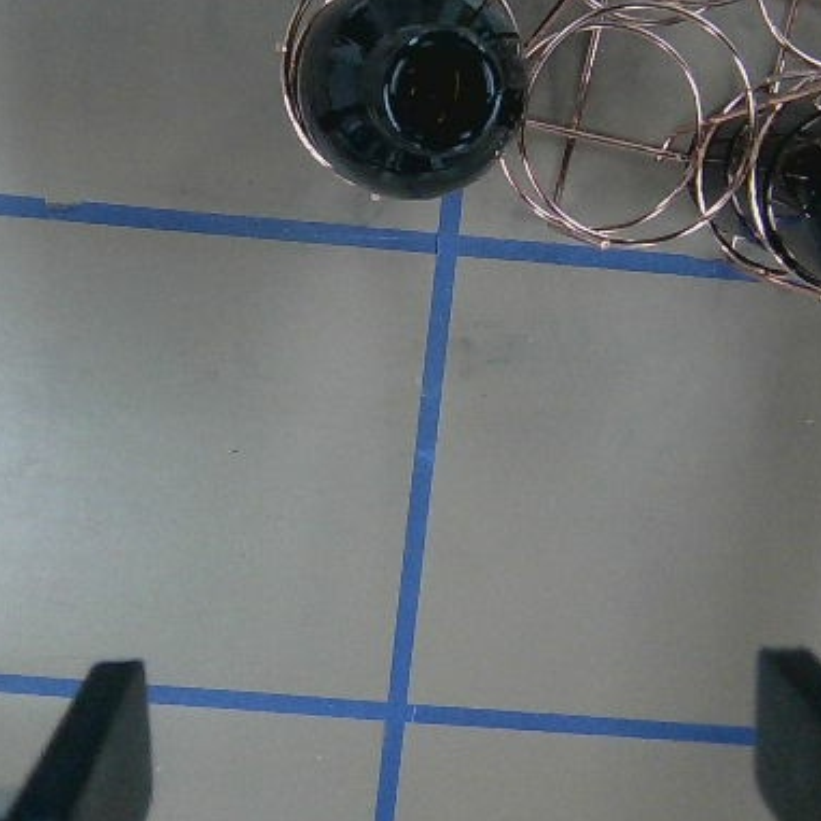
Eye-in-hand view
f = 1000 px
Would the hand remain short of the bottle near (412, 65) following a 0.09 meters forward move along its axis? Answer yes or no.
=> no
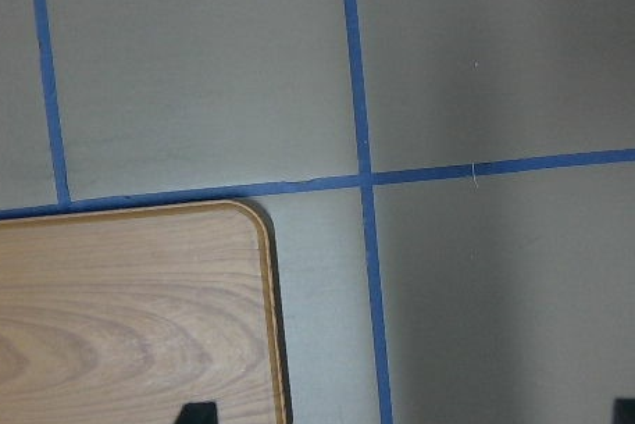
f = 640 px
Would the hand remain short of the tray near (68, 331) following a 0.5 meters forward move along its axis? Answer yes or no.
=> no
